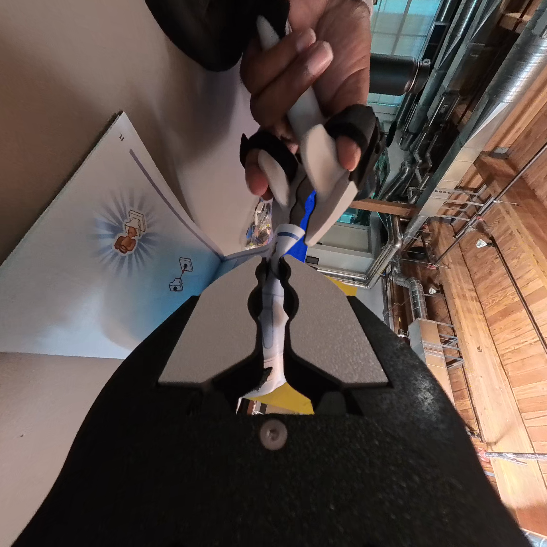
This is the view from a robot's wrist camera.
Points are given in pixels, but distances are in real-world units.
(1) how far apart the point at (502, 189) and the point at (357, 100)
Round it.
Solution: The point at (502, 189) and the point at (357, 100) sit about 4.0 m from each other.
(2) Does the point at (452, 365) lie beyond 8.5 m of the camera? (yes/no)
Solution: no
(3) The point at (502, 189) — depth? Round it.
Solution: Along the camera's viewing axis, the point at (502, 189) is 2.9 m out.
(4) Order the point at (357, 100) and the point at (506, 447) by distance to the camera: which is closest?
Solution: In this photo, of the point at (357, 100) and the point at (506, 447), the one closer to the camera is the point at (357, 100).
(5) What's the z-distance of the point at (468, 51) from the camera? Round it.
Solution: The depth of the point at (468, 51) is 3.8 m.
